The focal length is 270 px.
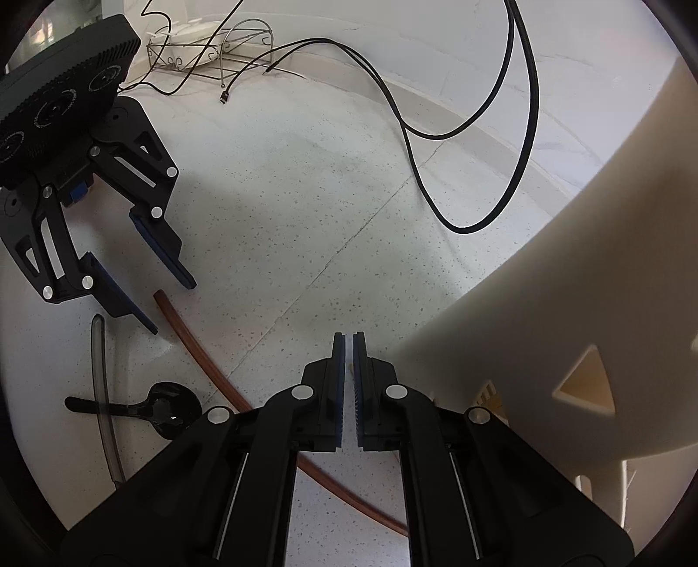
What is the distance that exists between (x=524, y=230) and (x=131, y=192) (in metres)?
0.323

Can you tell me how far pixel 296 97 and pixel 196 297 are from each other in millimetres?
268

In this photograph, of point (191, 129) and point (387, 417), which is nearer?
point (387, 417)

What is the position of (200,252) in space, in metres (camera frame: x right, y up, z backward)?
(-0.101, 0.016, -0.165)

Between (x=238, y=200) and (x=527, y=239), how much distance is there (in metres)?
0.265

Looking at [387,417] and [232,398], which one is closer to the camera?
[387,417]

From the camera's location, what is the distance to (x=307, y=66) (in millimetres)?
292

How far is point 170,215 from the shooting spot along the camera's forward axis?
175mm

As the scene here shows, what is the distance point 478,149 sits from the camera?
0.257 m

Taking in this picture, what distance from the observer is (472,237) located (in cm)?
20.6

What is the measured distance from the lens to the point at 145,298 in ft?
0.471

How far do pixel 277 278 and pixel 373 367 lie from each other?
0.092m

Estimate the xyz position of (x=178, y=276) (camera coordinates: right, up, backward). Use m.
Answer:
(-0.099, 0.000, -0.135)

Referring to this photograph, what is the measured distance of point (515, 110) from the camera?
0.661ft

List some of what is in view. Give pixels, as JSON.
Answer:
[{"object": "wire rack", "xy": [212, 49]}]

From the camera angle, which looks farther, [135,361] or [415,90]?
[415,90]

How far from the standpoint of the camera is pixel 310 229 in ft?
0.609

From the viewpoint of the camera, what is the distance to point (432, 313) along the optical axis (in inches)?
6.68
